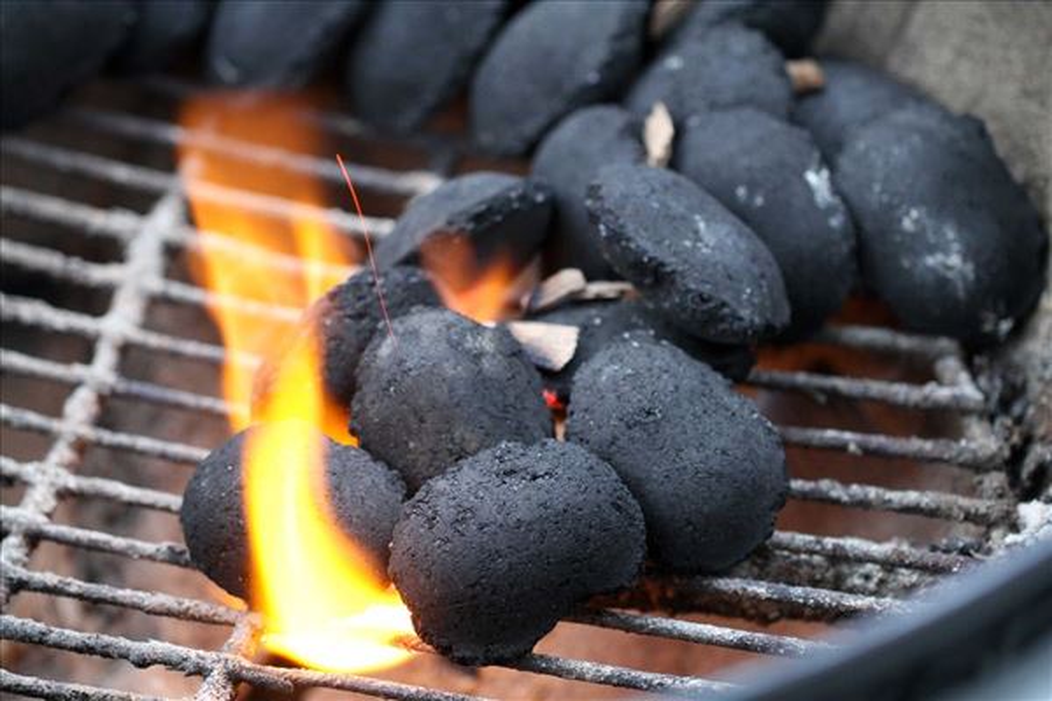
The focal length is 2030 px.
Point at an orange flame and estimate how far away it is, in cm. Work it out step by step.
Location: (284, 453)
Edges: (227, 95), (332, 668)
Apparent span = √((332 - 227)² + (668 - 95)²) = 583 px
Real span ≈ 14.3 cm
Distance from the camera = focal length · real span / apparent span = 2030 · 14.3 / 583 = 49.8 cm
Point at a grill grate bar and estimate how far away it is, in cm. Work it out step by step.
Location: (255, 153)
Edges: (69, 114), (433, 188)
Apparent span = √((433 - 69)² + (188 - 114)²) = 371 px
Real span ≈ 11.6 cm
Distance from the camera = focal length · real span / apparent span = 2030 · 11.6 / 371 = 63.5 cm
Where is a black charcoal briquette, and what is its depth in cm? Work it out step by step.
Location: (512, 547)
Edges: (407, 603), (625, 488)
Apparent span = √((625 - 407)² + (603 - 488)²) = 246 px
Real span ≈ 5.7 cm
Distance from the camera = focal length · real span / apparent span = 2030 · 5.7 / 246 = 47.0 cm
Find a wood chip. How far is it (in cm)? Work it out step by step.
Location: (572, 291)
Edges: (523, 298), (632, 286)
Apparent span = √((632 - 523)² + (298 - 286)²) = 110 px
Real span ≈ 3.0 cm
Distance from the camera = focal length · real span / apparent span = 2030 · 3.0 / 110 = 55.4 cm
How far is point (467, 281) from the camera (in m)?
0.557
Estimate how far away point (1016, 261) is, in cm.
56.6
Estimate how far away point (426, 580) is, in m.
0.470
